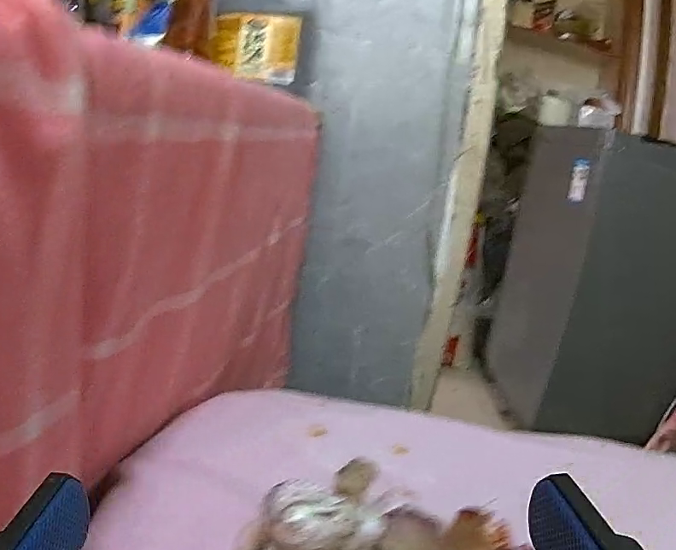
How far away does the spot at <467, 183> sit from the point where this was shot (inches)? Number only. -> 29.6
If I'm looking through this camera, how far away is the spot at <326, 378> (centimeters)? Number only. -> 83.5
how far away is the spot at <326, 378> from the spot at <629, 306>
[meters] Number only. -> 0.789
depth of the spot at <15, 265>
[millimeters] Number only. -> 125
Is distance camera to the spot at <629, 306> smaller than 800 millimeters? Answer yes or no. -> No.
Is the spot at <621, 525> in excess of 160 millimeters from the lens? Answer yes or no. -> Yes.
